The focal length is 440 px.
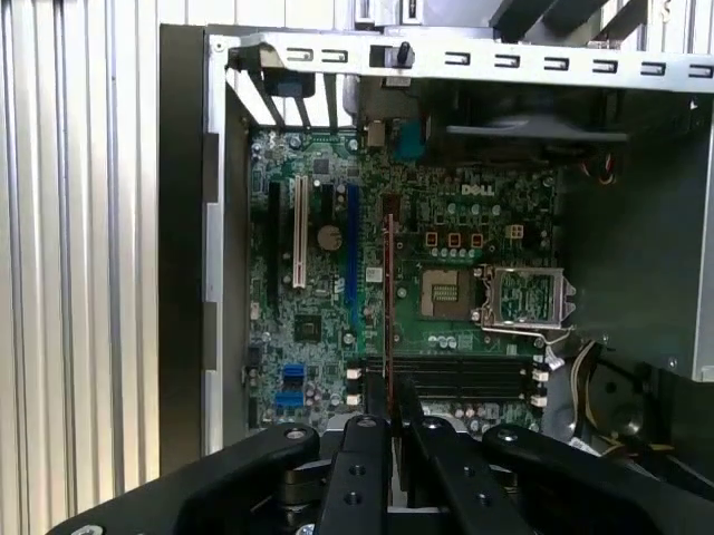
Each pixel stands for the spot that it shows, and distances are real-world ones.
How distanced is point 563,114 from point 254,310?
0.825 feet

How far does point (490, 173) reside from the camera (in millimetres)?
352

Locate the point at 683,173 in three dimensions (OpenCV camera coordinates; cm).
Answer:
(17.1, -5.2, 22.9)

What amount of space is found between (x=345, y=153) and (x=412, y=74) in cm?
15.9

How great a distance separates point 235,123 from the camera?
1.021 feet

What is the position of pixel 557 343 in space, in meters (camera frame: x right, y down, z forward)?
(0.170, 0.061, 0.373)

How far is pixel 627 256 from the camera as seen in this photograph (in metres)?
0.275

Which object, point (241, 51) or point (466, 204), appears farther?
point (466, 204)

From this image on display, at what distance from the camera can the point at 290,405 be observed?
14.04 inches

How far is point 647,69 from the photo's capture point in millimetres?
195

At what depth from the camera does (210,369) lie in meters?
0.202

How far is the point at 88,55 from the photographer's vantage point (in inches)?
13.82

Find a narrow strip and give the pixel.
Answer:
(387, 290)

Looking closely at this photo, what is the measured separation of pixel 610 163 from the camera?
0.944 feet

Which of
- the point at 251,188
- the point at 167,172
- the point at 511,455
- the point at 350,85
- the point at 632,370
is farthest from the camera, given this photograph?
the point at 632,370

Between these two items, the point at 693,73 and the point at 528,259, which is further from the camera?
the point at 528,259

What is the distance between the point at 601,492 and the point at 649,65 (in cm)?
19.3

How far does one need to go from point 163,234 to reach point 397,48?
131 mm
